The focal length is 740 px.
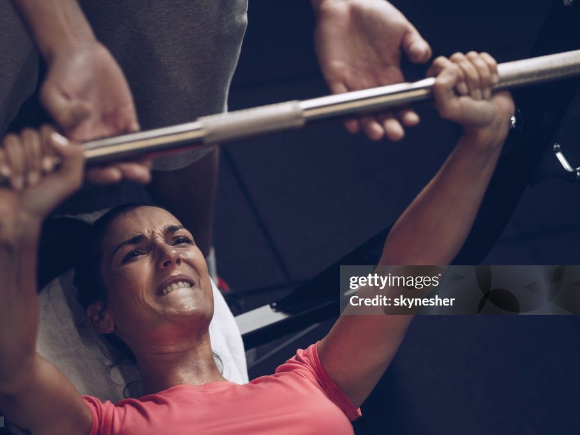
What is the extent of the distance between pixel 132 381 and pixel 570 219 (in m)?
1.58

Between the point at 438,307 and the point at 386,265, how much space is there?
2.85 ft

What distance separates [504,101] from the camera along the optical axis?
1113mm

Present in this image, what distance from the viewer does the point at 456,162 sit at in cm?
114

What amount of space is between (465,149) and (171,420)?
0.64 m

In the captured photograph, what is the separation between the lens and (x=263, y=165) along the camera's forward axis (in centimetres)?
252

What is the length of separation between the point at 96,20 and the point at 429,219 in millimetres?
715

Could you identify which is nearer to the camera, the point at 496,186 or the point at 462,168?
the point at 462,168

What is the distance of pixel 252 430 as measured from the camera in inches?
47.7

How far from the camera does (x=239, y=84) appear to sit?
2677 millimetres

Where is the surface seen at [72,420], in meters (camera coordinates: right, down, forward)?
(-0.34, 0.31, 1.14)

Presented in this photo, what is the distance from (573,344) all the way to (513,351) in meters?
0.19

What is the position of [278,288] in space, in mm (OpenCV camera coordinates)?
(-34, 213, 2211)

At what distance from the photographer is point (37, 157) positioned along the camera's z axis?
0.83m

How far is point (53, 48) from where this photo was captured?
98 cm

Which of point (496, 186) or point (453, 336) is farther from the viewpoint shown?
point (453, 336)

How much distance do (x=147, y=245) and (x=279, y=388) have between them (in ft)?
1.26

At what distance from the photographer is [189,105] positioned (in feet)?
4.97

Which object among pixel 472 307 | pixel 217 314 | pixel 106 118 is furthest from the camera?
pixel 472 307

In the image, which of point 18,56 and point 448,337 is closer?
point 18,56

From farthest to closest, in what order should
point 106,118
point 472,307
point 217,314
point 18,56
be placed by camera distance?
point 472,307 > point 217,314 > point 18,56 > point 106,118

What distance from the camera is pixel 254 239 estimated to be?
2332 mm

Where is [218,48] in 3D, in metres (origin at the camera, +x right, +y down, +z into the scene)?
(-0.14, -0.33, 1.45)
